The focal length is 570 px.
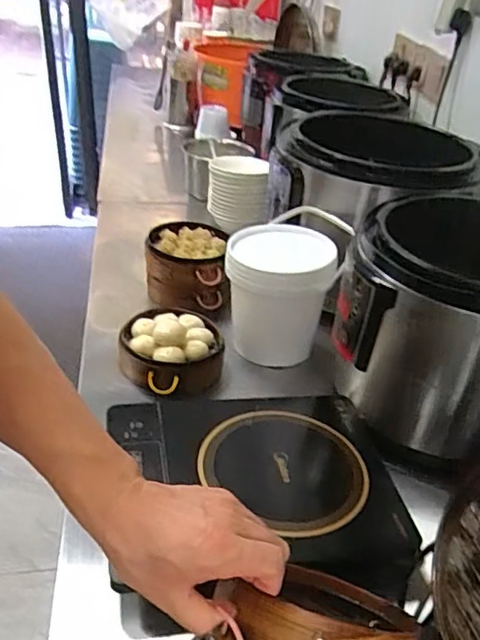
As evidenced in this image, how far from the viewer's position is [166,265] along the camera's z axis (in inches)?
42.26

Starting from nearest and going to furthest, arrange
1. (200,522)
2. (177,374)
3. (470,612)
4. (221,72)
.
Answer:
(200,522) → (470,612) → (177,374) → (221,72)

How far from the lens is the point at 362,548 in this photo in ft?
2.051

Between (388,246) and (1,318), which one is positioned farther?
(388,246)

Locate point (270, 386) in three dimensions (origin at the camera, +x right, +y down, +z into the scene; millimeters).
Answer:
(52, 117, 951)

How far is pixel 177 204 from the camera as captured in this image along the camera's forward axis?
162.5cm

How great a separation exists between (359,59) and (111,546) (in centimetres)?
206.3

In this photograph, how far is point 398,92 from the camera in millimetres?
1596

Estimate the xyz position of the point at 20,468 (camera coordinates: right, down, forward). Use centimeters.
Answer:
(-67.9, 46.7, 175.2)

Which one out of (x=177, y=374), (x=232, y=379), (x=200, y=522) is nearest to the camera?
(x=200, y=522)

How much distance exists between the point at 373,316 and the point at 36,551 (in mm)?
1241

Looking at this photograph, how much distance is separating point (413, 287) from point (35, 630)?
1.224 metres

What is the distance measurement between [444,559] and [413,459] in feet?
0.921

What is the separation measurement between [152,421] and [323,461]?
23.8cm

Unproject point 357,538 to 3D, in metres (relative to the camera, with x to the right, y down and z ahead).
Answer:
(0.138, 0.257, 0.629)

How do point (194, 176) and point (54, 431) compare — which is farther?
point (194, 176)

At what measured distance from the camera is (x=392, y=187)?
0.976 metres

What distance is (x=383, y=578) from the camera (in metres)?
0.610

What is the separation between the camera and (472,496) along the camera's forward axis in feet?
1.595

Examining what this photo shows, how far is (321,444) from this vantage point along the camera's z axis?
2.491 ft

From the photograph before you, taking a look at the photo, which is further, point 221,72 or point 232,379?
point 221,72

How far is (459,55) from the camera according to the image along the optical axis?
136.2 cm
